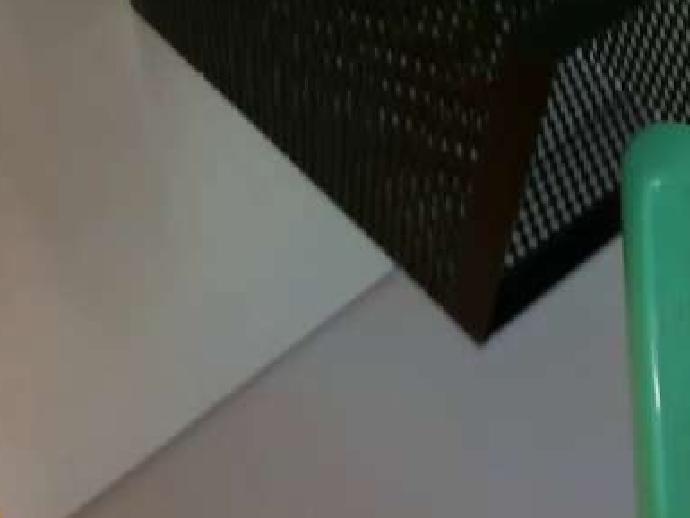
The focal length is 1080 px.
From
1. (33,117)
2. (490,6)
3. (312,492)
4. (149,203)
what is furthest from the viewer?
(312,492)

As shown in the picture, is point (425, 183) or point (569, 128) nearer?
point (425, 183)

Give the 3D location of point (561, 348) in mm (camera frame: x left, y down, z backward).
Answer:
(-82, 34, -409)

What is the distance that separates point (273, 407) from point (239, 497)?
0.034 meters

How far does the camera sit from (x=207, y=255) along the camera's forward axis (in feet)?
1.065

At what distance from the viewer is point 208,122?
0.925 feet

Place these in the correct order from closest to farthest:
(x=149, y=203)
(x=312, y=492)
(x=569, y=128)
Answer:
1. (x=569, y=128)
2. (x=149, y=203)
3. (x=312, y=492)

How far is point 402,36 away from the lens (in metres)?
0.158

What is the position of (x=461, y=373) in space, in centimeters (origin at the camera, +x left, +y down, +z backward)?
(-4.3, 4.3, -40.5)

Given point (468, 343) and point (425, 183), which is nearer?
point (425, 183)

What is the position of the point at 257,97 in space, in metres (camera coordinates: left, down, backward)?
(0.017, -0.031, -0.209)

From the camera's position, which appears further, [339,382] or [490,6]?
[339,382]

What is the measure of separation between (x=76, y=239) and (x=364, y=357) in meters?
0.157

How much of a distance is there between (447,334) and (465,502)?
0.065 meters

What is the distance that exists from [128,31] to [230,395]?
189mm

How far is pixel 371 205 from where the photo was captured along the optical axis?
19.3 cm

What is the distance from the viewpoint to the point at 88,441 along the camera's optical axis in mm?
351

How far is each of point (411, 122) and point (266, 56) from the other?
0.040 meters

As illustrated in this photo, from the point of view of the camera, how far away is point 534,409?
0.396 meters

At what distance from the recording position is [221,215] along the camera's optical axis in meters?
0.316

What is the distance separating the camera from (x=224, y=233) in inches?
12.75

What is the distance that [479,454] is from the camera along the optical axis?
38.8cm

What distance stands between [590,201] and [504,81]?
70 millimetres
